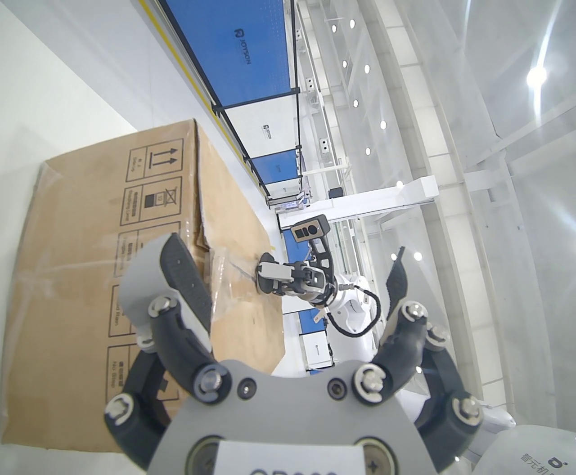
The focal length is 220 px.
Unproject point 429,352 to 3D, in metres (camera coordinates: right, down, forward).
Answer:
(0.051, 0.042, 0.076)

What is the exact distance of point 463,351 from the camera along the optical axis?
499.4cm

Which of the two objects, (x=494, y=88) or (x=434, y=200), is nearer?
(x=494, y=88)

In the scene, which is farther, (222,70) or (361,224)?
(361,224)

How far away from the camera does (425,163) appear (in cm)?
534.3

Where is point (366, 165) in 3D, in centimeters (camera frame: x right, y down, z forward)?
(244.8, -237.5, 702.6)

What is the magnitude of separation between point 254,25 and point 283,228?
4.927 metres

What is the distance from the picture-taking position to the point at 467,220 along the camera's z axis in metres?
4.997

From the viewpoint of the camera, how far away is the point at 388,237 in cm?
723.2

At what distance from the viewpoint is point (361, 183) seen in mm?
7019

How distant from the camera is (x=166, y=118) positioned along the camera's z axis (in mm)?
1545

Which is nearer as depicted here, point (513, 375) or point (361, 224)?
point (513, 375)

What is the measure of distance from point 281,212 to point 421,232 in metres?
3.937

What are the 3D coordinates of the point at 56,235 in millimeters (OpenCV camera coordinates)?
(-186, -2, 158)

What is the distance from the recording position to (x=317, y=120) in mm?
6784

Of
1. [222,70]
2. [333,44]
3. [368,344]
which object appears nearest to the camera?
[368,344]

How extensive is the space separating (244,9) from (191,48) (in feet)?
1.979

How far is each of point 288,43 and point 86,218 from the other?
8.803 ft

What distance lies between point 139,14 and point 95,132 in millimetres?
1942

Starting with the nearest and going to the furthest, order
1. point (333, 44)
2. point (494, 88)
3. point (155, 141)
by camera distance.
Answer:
point (155, 141)
point (494, 88)
point (333, 44)

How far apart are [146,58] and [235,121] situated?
1.639m

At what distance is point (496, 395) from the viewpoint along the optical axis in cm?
444.3

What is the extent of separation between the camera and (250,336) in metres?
0.230
